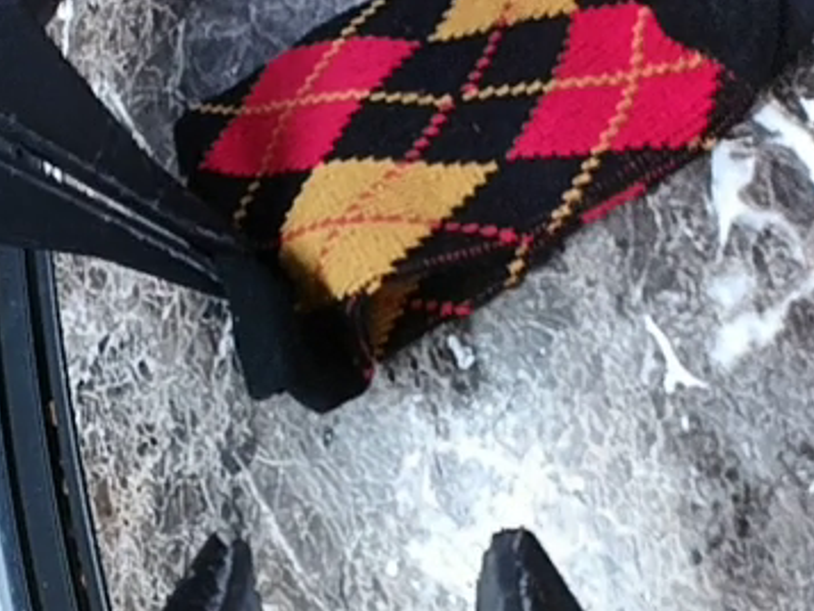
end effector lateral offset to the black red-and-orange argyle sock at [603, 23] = 45 millimeters right
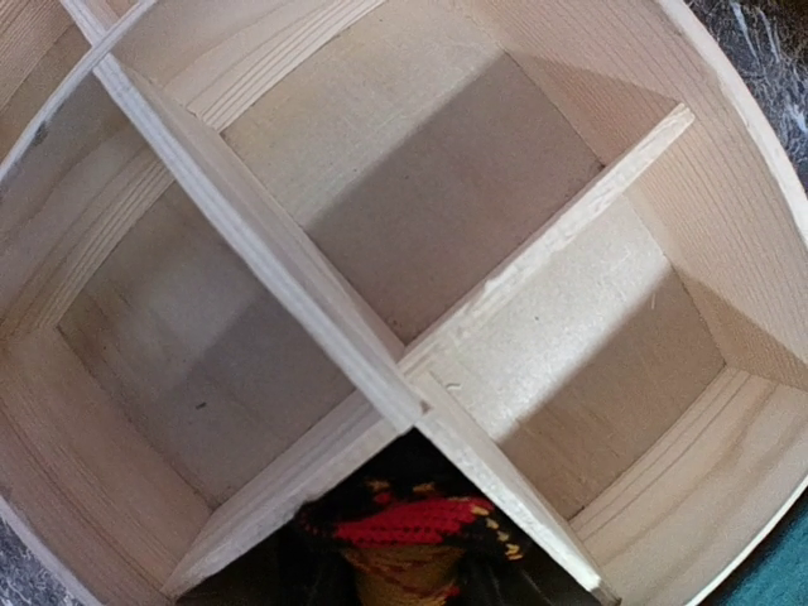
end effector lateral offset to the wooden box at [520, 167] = 29 millimeters right
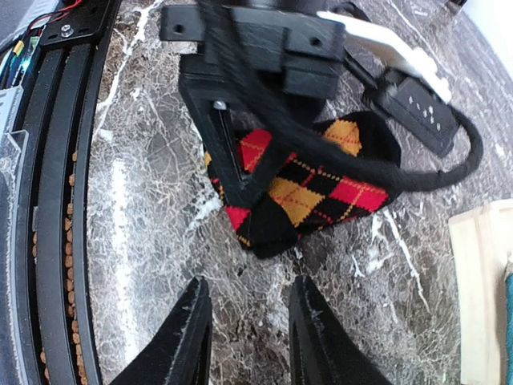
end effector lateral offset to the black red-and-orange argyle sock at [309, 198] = 37 millimeters right
